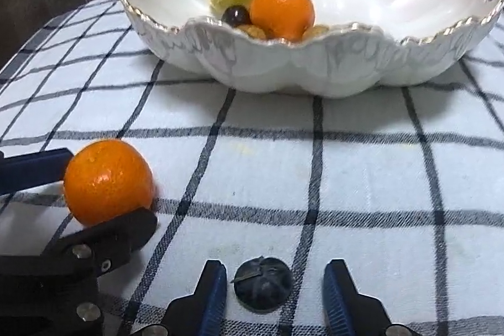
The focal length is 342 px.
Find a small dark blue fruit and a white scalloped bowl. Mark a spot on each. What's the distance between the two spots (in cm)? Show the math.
Small dark blue fruit: pixel (263, 284), depth ≈ 11.9 cm
White scalloped bowl: pixel (324, 67), depth ≈ 14.6 cm
Offset in the image plane ≈ 9.2 cm
Depth offset = 14.6 - 11.9 = 2.7 cm
Total distance = √(offset in the image plane² + depth offset²) = √(9.2² + 2.7²) = 9.6 cm
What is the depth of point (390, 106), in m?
0.198
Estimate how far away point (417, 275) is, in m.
0.127
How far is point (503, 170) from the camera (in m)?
0.156
